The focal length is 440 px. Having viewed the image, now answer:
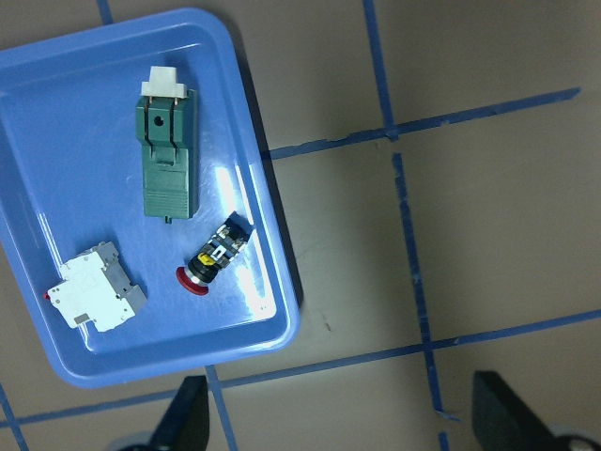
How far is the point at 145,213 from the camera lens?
0.413m

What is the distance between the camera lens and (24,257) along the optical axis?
433mm

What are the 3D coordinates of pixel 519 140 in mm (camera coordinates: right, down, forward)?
(213, -85, 428)

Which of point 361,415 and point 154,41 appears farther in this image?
point 361,415

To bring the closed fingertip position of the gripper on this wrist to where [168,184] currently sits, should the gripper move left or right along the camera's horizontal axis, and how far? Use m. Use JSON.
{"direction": "left", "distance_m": 0.137}

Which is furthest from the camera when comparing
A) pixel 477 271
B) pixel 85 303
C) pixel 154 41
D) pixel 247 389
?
pixel 247 389

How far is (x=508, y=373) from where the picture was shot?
19.28 inches

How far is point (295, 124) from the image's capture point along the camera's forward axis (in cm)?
42.3

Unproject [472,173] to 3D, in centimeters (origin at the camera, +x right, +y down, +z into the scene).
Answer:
(17.0, -5.4, 43.6)

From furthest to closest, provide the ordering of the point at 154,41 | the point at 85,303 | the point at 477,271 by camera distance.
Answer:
the point at 477,271, the point at 85,303, the point at 154,41

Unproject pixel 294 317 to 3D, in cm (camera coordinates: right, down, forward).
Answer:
(-0.9, 9.1, 44.0)

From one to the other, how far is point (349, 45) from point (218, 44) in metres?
0.121

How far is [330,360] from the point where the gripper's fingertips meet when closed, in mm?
337

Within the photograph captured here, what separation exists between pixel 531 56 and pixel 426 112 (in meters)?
0.109

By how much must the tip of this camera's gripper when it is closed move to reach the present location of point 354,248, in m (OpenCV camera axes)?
(0.041, -0.035, 0.293)

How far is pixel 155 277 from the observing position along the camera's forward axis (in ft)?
1.505

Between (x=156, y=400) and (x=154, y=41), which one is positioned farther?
(x=156, y=400)

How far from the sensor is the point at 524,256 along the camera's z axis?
0.457 metres

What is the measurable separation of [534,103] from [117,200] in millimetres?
421

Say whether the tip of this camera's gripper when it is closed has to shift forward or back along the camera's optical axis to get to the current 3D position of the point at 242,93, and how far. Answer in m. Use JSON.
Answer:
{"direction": "forward", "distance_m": 0.229}

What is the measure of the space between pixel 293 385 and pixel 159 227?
0.229 metres

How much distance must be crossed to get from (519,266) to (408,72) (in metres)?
0.233

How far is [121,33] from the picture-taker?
377 mm

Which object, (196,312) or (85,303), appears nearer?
(85,303)

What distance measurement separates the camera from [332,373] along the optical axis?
488 millimetres

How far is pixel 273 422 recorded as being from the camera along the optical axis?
50.3 centimetres

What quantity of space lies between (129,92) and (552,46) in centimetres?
40.2
